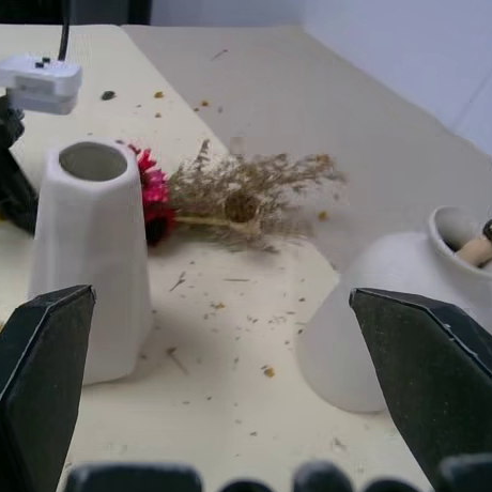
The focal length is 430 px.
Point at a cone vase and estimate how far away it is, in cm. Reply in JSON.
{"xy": [89, 258], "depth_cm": 19.5}
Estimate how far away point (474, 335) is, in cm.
6.9
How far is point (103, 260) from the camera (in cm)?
19.7
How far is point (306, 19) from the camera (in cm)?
82.6
